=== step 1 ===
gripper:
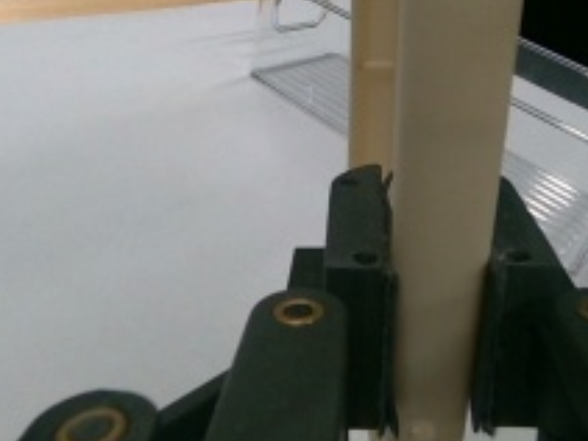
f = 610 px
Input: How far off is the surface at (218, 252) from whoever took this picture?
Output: 27.2 cm.
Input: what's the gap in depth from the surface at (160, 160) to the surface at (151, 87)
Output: 6.3 cm.
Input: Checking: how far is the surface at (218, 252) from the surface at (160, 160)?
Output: 7.5 cm.
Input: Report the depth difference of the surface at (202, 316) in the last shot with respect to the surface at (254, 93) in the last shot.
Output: -16.1 cm.
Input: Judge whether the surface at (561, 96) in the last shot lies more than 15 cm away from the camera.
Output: Yes.
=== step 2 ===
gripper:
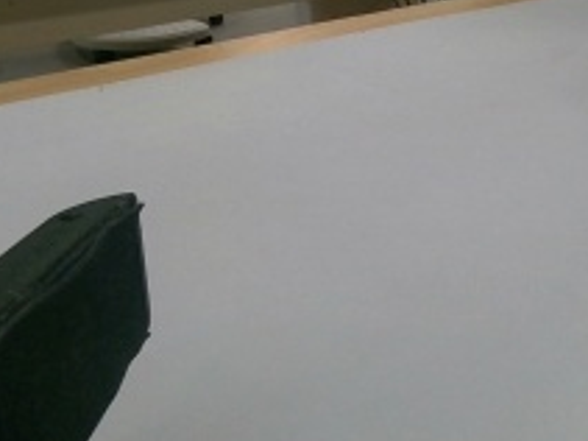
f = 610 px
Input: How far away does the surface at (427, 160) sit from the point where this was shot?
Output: 31.4 cm.
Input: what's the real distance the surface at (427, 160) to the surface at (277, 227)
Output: 9.4 cm.
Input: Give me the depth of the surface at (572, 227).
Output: 26.0 cm.
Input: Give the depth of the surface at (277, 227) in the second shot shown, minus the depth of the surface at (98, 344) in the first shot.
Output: 5.1 cm.
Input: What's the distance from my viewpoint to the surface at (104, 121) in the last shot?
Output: 37.2 cm.
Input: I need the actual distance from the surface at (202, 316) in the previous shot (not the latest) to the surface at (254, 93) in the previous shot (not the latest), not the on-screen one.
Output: 20.1 cm.
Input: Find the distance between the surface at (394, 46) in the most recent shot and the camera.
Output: 45.8 cm.
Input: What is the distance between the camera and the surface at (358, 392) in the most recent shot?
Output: 19.8 cm.
